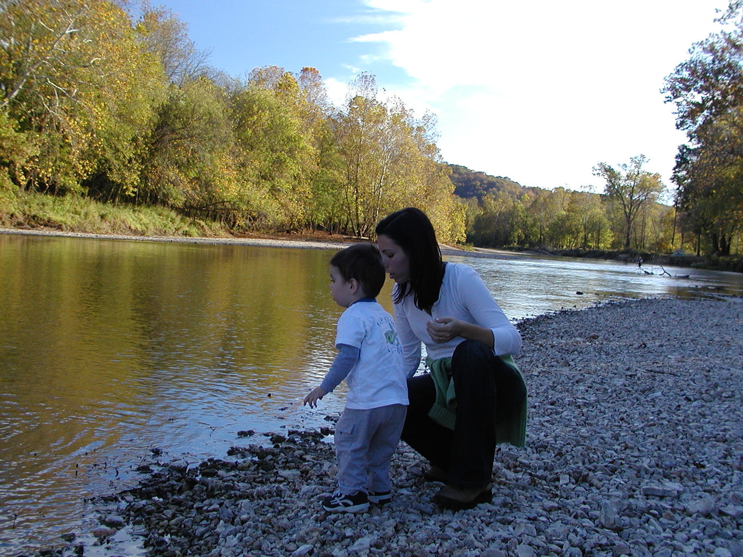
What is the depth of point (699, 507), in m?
2.982
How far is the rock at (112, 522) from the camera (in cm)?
301.2
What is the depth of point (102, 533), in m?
2.908
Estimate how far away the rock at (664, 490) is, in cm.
319.1
